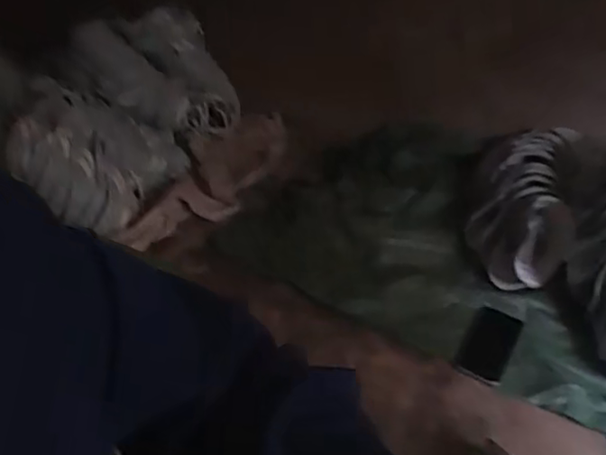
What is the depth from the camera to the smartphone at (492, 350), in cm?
113.6
